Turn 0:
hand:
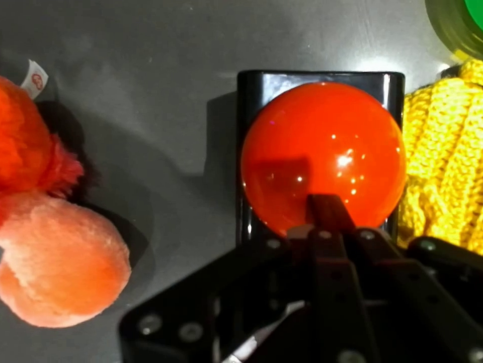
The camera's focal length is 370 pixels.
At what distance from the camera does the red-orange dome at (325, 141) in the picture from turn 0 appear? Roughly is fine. 17 cm
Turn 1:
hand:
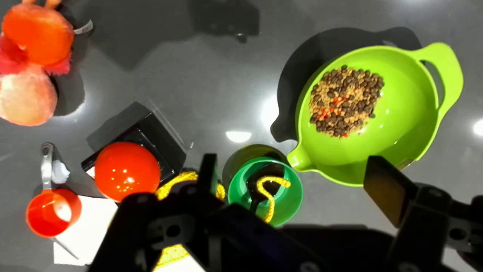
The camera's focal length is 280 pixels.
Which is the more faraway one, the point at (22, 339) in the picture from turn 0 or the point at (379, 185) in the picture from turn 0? The point at (22, 339) in the picture from turn 0
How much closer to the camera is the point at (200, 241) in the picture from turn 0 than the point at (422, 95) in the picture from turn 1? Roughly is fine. 9 cm
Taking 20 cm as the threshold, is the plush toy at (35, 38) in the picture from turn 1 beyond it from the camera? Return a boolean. True
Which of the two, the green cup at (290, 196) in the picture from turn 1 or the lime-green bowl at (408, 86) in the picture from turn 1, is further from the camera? The green cup
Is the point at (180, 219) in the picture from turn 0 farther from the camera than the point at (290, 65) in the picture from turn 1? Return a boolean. False
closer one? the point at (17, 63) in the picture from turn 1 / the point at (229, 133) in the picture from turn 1 The point at (17, 63) in the picture from turn 1
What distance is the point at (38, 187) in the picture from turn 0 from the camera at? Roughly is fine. 26 cm
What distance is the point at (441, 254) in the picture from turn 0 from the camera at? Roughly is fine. 11 cm
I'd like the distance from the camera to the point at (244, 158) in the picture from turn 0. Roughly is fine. 19 cm
